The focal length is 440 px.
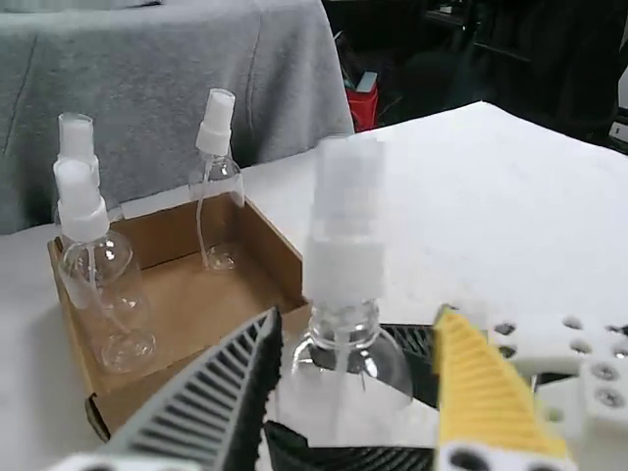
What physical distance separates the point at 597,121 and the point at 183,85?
1.67 metres

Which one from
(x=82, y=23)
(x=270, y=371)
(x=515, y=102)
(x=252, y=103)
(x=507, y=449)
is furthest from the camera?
(x=515, y=102)

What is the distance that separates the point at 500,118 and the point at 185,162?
43.4 centimetres

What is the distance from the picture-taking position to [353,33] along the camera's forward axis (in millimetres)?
1986

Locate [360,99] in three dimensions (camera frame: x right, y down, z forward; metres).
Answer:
(0.164, -0.491, 1.593)

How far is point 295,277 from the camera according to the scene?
0.35 m

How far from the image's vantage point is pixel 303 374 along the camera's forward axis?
0.425 ft

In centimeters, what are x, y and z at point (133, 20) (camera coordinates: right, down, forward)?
(-15.6, -18.6, 38.2)

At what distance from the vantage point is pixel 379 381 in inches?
5.09

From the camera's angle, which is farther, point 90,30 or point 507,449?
point 90,30

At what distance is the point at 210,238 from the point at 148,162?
0.12 m

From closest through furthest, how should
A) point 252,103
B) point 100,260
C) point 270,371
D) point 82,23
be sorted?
point 270,371 → point 100,260 → point 82,23 → point 252,103

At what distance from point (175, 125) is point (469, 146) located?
0.35 metres

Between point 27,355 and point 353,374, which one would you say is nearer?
point 353,374

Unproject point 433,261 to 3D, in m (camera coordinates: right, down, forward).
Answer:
(0.104, 0.022, 0.388)

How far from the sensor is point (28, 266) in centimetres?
39.8

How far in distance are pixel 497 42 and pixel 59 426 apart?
170.7 centimetres

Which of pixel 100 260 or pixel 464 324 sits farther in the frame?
pixel 100 260

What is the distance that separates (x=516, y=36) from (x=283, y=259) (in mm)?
1511

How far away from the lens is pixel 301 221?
17.36 inches

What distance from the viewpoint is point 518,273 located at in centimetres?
37.6

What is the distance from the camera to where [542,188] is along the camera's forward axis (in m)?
0.48

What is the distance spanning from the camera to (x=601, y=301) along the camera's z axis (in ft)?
1.13
